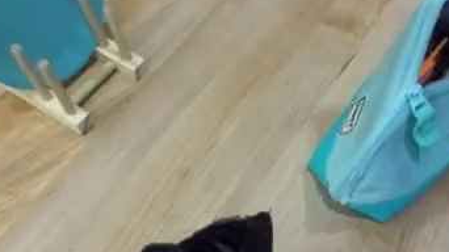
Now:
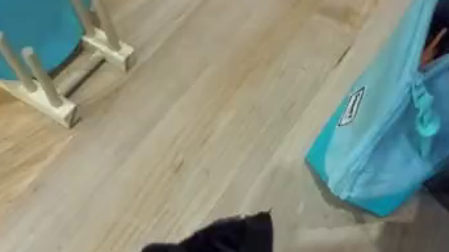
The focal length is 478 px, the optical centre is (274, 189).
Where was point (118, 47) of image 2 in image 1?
[129, 58]
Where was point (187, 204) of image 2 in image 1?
[193, 208]
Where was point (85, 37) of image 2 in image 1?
[98, 48]
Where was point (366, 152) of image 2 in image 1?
[366, 160]
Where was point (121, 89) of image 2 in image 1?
[131, 98]
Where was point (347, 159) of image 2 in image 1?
[347, 166]
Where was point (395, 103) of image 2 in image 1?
[394, 112]
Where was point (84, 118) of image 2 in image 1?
[96, 126]
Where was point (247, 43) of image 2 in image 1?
[253, 53]
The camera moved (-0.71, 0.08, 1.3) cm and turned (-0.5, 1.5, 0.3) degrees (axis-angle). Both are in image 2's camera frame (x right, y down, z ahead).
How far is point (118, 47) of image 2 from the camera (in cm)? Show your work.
Match in image 1: (129, 58)
Lens distortion: small
Corrected for the turn = (129, 58) rotated by (0.5, -1.5, -0.3) degrees = (114, 53)
Shift in y = 53 - 47 = 6 px, too small to triangulate
Estimated depth ~ 38.5 cm
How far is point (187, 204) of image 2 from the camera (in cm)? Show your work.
Match in image 1: (193, 208)
Lens distortion: small
Corrected for the turn = (193, 208) rotated by (0.5, -1.5, -0.3) degrees = (180, 204)
Shift in x = 180 - 187 = -7 px, too small to triangulate
Estimated depth ~ 35.1 cm
